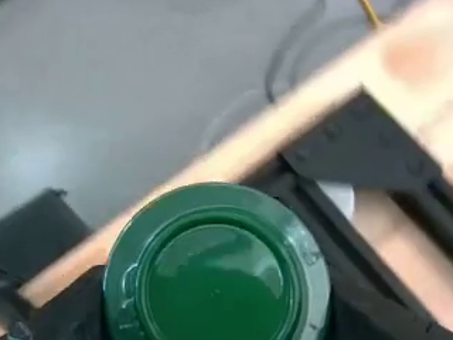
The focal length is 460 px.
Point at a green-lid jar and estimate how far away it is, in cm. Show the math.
Position in the image: (215, 292)
Edge pixels: (103, 290), (329, 306)
Size in the image = √((329 - 103)² + (306 - 290)²) = 227 px
Physical size ≈ 4.3 cm
Depth = focal length × physical size / size in the image = 460 × 4.3 / 227 = 8.7 cm
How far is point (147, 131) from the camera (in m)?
1.201
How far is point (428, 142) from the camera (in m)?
0.259
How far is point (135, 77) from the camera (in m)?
1.247
